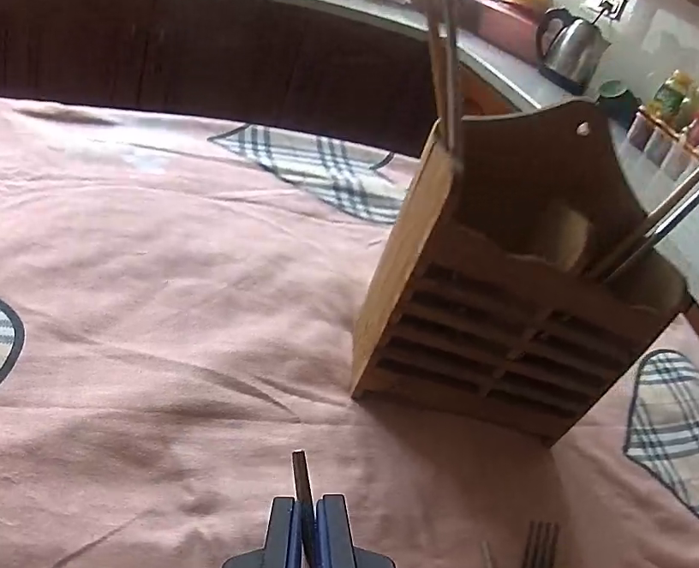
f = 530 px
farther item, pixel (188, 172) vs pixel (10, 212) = pixel (188, 172)
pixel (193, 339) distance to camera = 27 centimetres
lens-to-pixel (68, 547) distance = 16 centimetres
